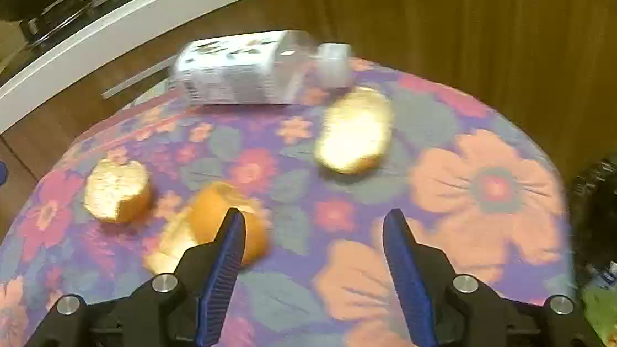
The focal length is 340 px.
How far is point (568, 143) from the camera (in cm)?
65.4
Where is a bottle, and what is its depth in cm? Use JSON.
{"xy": [258, 74], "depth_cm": 29.5}
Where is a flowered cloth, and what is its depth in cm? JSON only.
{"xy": [484, 187], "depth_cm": 21.0}
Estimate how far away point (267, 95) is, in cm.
31.1
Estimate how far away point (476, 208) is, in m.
0.201
